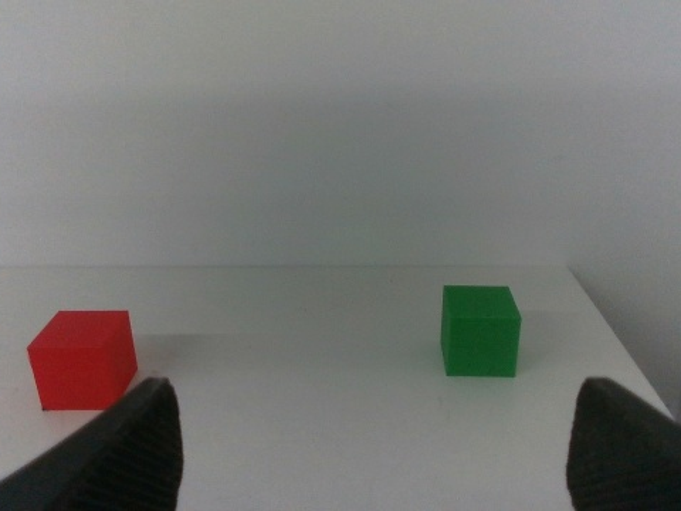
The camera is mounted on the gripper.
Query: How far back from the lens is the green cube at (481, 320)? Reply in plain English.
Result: The green cube at (481, 320) has a depth from the camera of 17.8 in.
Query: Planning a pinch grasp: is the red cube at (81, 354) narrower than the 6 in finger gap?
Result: yes
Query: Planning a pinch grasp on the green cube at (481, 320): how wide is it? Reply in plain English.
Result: The breadth of the green cube at (481, 320) is about 2.1 in.
